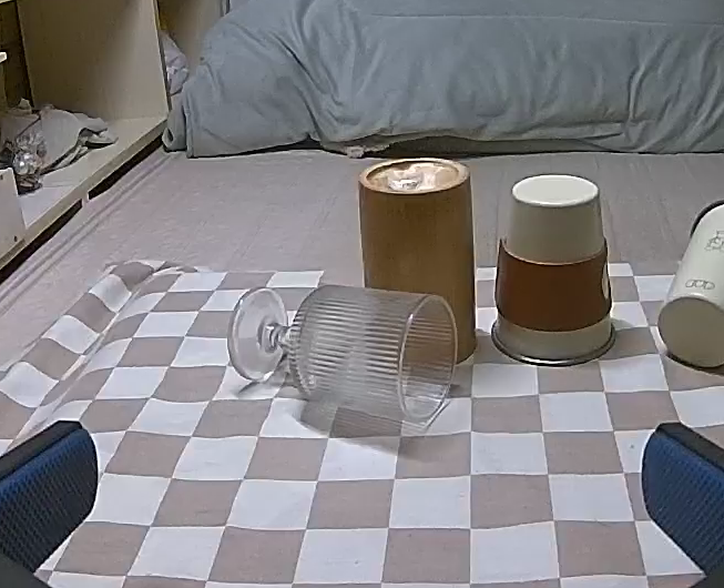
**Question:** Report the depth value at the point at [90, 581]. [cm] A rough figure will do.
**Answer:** 37

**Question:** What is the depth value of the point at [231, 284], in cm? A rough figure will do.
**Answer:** 65

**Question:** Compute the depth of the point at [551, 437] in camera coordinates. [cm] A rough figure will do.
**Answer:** 45

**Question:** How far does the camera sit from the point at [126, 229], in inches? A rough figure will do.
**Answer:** 36

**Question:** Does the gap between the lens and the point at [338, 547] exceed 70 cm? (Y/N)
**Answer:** N.

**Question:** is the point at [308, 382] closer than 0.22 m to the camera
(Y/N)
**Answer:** N.

